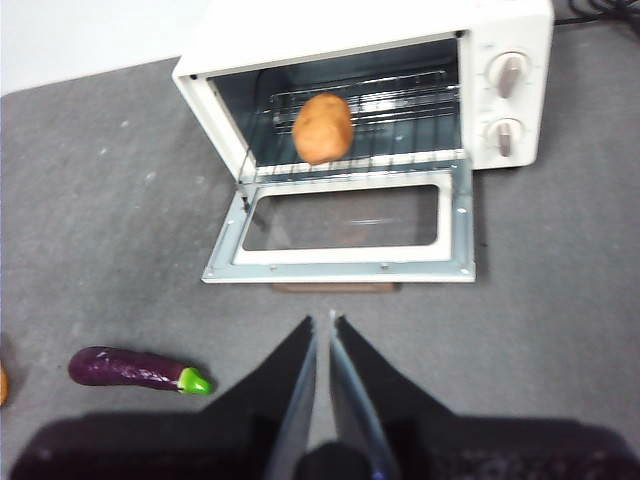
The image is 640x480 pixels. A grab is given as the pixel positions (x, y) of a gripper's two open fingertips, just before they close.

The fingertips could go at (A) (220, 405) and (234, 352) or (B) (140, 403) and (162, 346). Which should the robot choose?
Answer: B

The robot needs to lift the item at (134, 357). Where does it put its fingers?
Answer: [[136, 399], [154, 348]]

